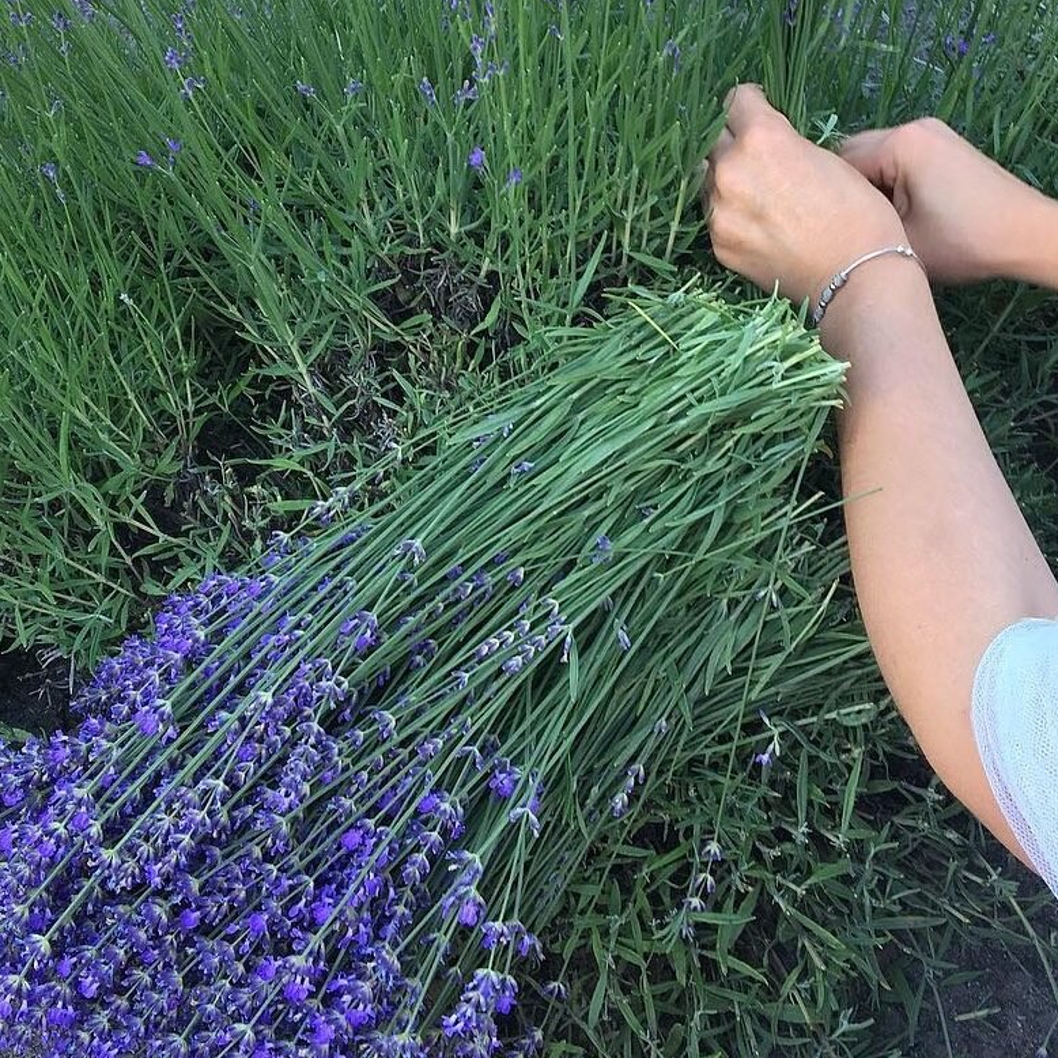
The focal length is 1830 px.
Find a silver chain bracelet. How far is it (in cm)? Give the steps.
Location: (845, 274)
Edge pixels: (811, 310), (906, 244)
Size in pixels = √((906 − 811)² + (310 − 244)²) = 116 px
True size ≈ 5.7 cm
Distance = focal length × true size ÷ size in pixels = 1830 × 5.7 ÷ 116 = 89.9 cm
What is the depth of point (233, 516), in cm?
102.8
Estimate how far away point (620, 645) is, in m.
0.88
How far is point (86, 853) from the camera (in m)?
0.82
